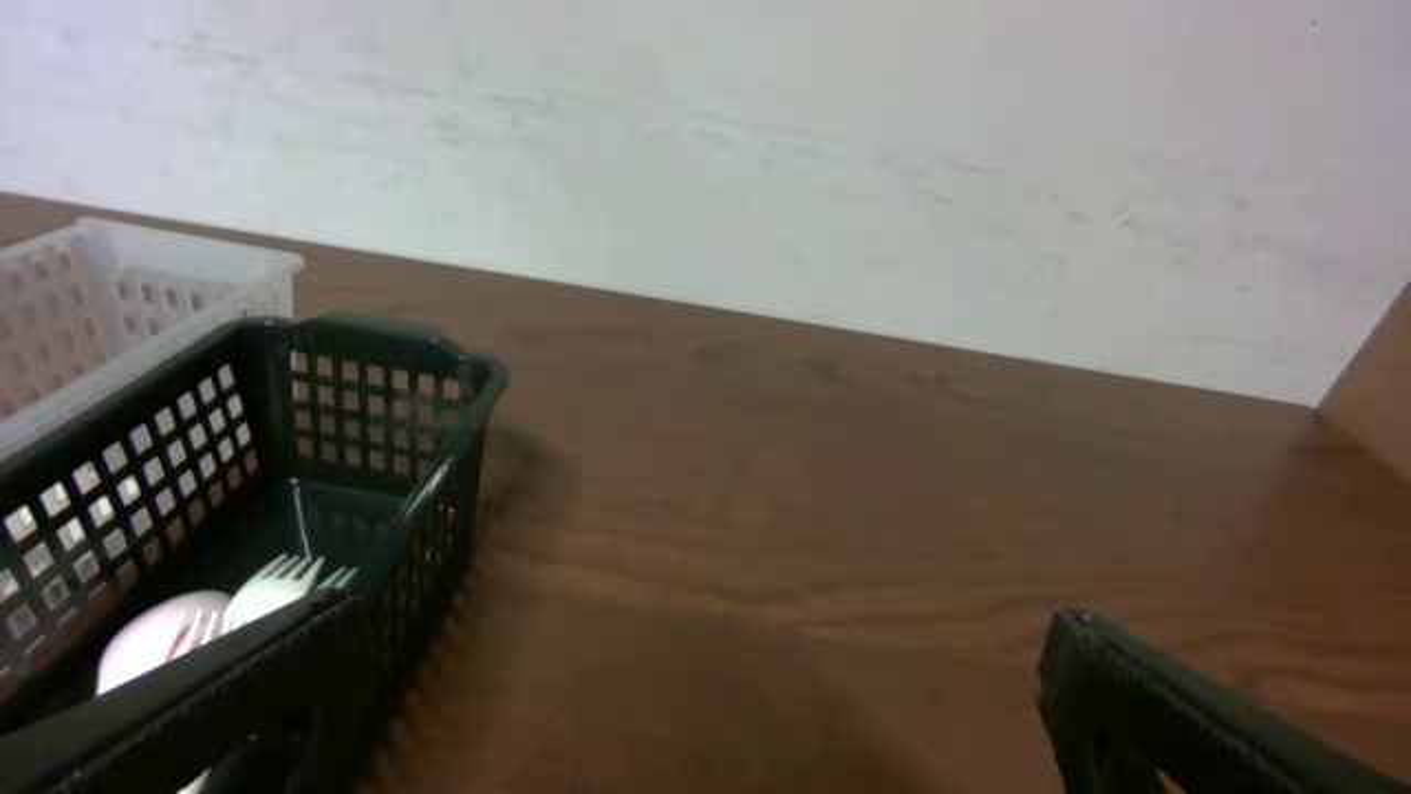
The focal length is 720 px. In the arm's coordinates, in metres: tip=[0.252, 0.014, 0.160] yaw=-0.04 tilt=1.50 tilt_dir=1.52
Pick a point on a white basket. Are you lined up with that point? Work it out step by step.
White basket: pixel (120, 290)
Where the gripper would land, going straight down: below the picture
Offset right in the picture: about -0.297 m
Offset up in the picture: about 0.283 m
Picture right, in the arm's axes = (cos(yaw), sin(yaw)) = (cos(-0.04), sin(-0.04)) = (0.999, -0.040)
Picture up, in the arm's axes = (-sin(yaw), cos(yaw)) = (0.040, 0.999)
Move = offset right * picture right + offset up * picture up = -0.297 * (0.999, -0.040) + 0.283 * (0.040, 0.999) = (-0.285, 0.295) m
New position = tip + move = (0.252, 0.014) + (-0.285, 0.295) = (-0.033, 0.309) m
Distance to move = sqrt((-0.285)^2 + 0.295^2) = 0.410 m
Lined up (within 0.02 m)? 0.410 >= 0.02, so no
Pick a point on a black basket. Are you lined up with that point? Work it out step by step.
Black basket: pixel (292, 442)
Where the gripper would land, going straight down: below the picture
Offset right in the picture: about -0.183 m
Offset up in the picture: about 0.220 m
Picture right, in the arm's axes = (cos(yaw), sin(yaw)) = (cos(-0.04), sin(-0.04)) = (0.999, -0.040)
Picture up, in the arm's axes = (-sin(yaw), cos(yaw)) = (0.040, 0.999)
Move = offset right * picture right + offset up * picture up = -0.183 * (0.999, -0.040) + 0.220 * (0.040, 0.999) = (-0.174, 0.227) m
New position = tip + move = (0.252, 0.014) + (-0.174, 0.227) = (0.078, 0.241) m
Distance to move = sqrt((-0.174)^2 + 0.227^2) = 0.286 m
Lined up (within 0.02 m)? 0.286 >= 0.02, so no
